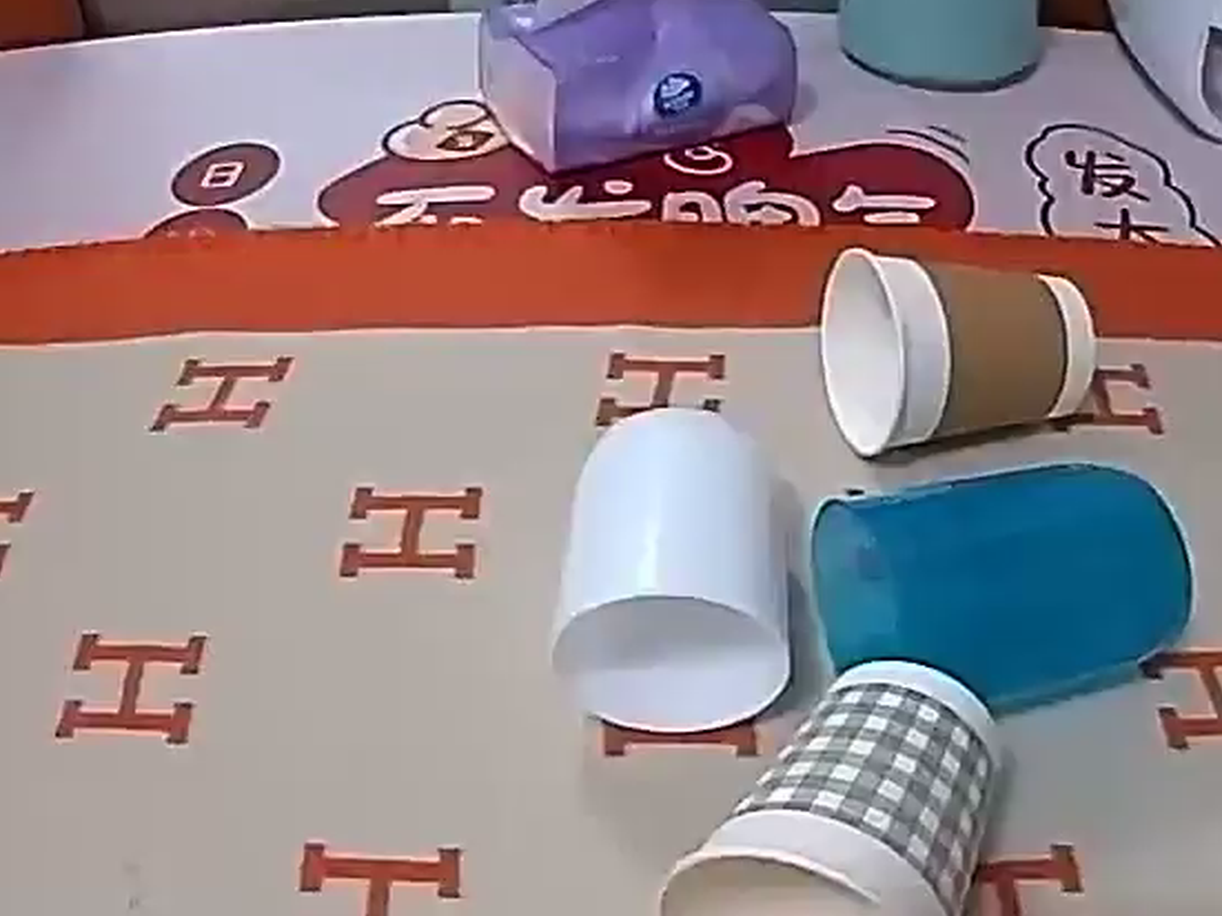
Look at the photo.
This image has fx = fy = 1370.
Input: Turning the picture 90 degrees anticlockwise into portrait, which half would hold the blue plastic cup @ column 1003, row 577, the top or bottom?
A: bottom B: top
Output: B
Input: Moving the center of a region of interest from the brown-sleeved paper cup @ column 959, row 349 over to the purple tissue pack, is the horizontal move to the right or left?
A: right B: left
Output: B
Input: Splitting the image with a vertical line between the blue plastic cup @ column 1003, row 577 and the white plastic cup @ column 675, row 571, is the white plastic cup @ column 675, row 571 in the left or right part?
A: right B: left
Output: B
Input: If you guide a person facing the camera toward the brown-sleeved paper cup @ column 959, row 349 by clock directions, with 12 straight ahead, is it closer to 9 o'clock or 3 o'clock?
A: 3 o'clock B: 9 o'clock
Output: B
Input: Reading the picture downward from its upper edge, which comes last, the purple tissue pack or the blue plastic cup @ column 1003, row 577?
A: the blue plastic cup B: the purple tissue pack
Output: A
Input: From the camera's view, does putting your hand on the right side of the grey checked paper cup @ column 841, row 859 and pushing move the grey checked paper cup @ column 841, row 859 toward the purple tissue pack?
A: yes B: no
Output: A
